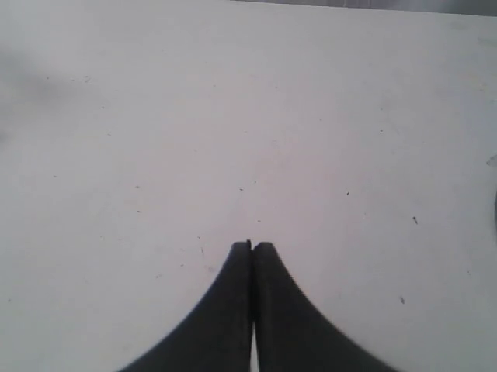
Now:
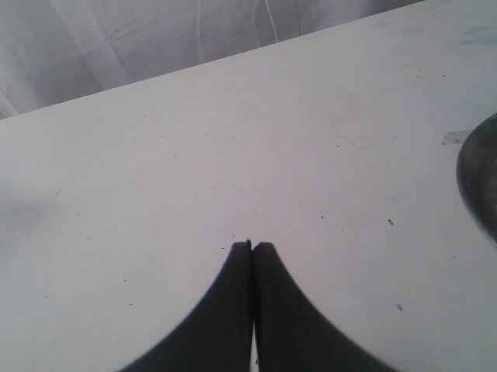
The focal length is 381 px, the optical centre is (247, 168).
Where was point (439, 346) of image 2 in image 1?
[431, 349]
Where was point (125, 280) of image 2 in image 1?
[137, 187]
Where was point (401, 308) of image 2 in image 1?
[403, 301]
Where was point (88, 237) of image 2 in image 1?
[109, 134]
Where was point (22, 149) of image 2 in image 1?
[60, 27]
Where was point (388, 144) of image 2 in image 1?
[433, 146]
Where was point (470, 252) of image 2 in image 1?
[485, 274]
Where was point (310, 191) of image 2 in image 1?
[341, 165]
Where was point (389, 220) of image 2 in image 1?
[414, 217]
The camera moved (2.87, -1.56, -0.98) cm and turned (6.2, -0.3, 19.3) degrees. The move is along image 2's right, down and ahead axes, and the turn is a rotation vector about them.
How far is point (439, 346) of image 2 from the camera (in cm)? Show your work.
In image 1: (431, 349)
Lens distortion: small
Corrected for the turn = (431, 349) rotated by (-6.2, 0.3, -19.3) degrees = (502, 325)
Parallax in x = 502 - 439 = 63 px
Pixels from centre = 502 - 247 = 255 px
Depth = (focal length * move right - pixels from centre * move ahead) / parallax = (381 * 2.87 - 255 * (-0.98)) / 63 = (1093.47 - (-249.9)) / 63 = 1343.37 / 63 = 21.3 cm
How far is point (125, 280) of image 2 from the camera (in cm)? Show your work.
In image 1: (137, 187)
Lens distortion: small
Corrected for the turn = (137, 187) rotated by (-6.2, 0.3, -19.3) degrees = (157, 264)
Parallax in x = 157 - 125 = 32 px
Pixels from centre = 157 - 247 = -90 px
Depth = (focal length * move right - pixels from centre * move ahead) / parallax = (381 * 2.87 - (-90) * (-0.98)) / 32 = (1093.47 - 88.2) / 32 = 1005.27 / 32 = 31.4 cm
